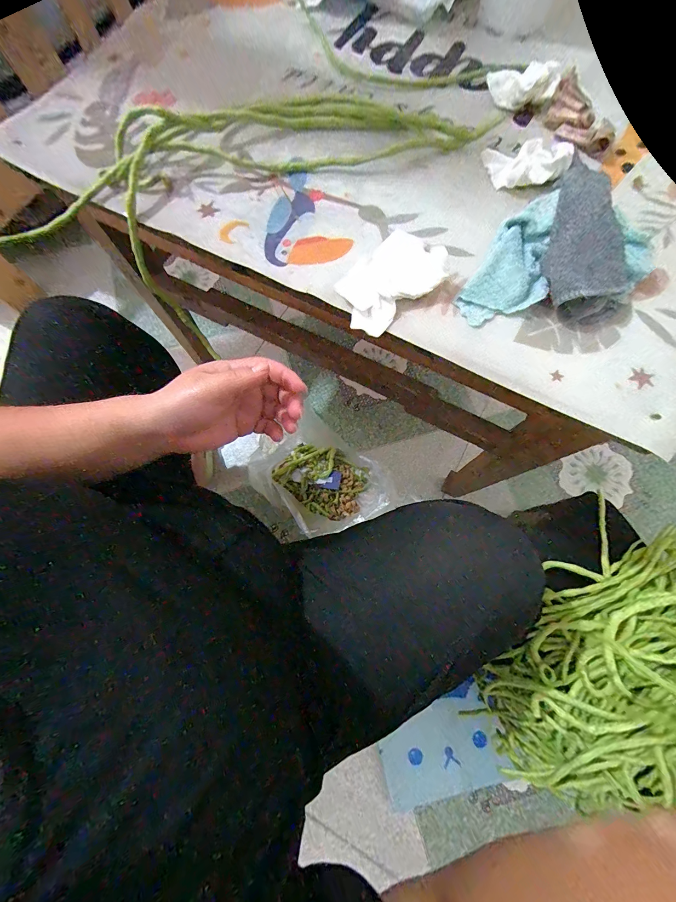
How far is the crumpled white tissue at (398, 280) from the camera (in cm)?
30.4
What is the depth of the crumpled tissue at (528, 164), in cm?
33.5
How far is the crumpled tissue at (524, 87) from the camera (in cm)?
36.8
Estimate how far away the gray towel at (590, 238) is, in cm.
29.2
